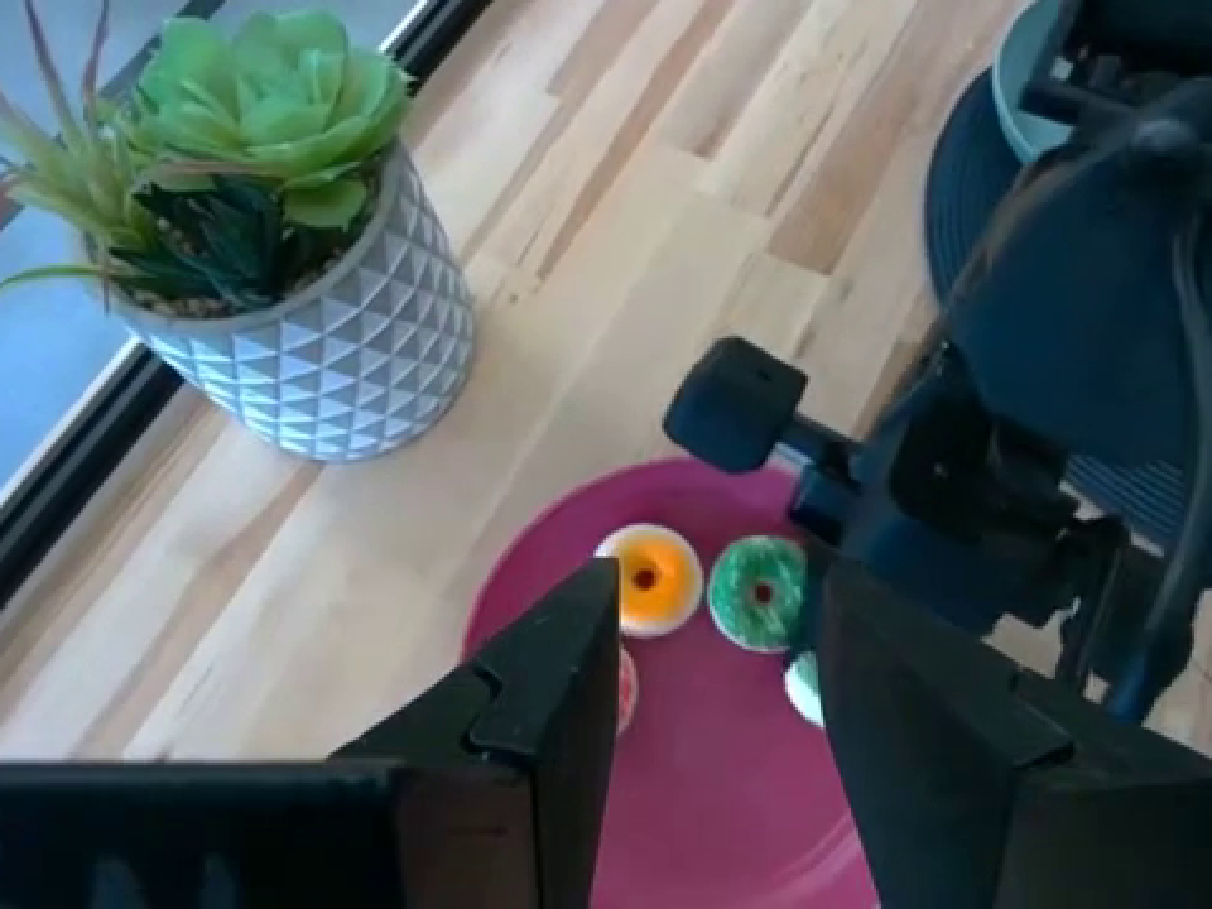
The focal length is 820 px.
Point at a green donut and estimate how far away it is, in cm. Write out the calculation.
Location: (758, 576)
Endpoints: (747, 646), (765, 537)
Span in the image = sqrt((765 - 747)^2 + (646 - 537)^2) = 110 px
True span ≈ 4.8 cm
Distance = focal length * true span / span in the image = 820 * 4.8 / 110 = 35.8 cm
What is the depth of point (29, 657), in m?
0.378
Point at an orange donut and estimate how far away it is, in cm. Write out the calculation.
Location: (662, 576)
Endpoints: (638, 525), (671, 629)
Span in the image = sqrt((671 - 638)^2 + (629 - 525)^2) = 109 px
True span ≈ 4.7 cm
Distance = focal length * true span / span in the image = 820 * 4.7 / 109 = 35.4 cm
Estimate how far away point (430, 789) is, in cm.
3.7
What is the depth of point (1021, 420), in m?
0.192
